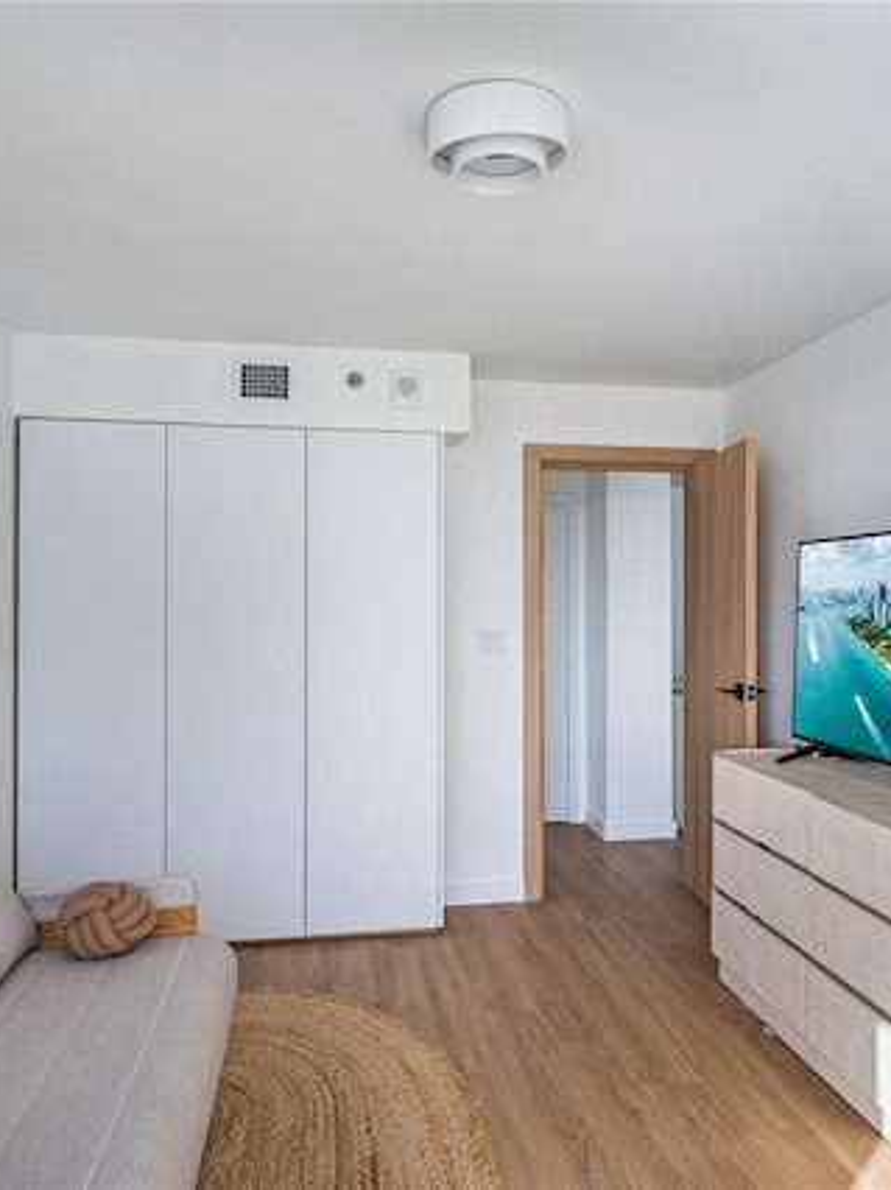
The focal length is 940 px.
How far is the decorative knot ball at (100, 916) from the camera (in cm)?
260.9
